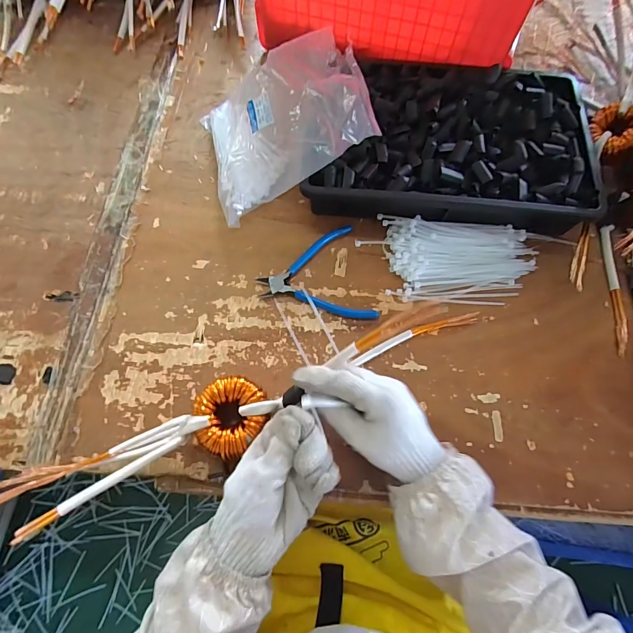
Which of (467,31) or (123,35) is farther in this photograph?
(123,35)

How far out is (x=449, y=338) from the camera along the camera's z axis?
450 mm

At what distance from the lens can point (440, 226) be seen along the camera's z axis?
1.589 ft

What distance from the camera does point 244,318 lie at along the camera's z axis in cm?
45.4

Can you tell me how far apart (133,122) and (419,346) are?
529mm

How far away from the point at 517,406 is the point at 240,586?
1.085ft

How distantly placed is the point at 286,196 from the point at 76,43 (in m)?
0.476

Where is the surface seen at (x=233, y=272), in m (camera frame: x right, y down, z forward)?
(-0.106, -0.056, 0.477)

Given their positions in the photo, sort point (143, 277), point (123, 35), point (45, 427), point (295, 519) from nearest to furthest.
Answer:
point (295, 519) → point (45, 427) → point (143, 277) → point (123, 35)

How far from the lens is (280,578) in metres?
0.427

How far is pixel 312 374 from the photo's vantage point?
0.340m

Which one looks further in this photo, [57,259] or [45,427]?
[57,259]

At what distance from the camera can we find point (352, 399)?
329 millimetres

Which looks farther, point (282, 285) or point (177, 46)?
point (177, 46)

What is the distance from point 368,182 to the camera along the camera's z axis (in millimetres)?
468

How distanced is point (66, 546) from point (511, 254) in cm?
125.2

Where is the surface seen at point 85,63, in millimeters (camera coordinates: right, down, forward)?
(-375, -412, 611)

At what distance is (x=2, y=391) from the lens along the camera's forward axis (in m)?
0.413

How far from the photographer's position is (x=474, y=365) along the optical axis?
43.9cm

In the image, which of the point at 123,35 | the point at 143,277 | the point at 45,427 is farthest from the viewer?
the point at 123,35

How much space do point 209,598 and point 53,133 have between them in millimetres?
635

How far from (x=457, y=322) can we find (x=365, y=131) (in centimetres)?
24.5

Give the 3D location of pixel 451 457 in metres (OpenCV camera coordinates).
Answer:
(0.121, 0.127, 0.337)
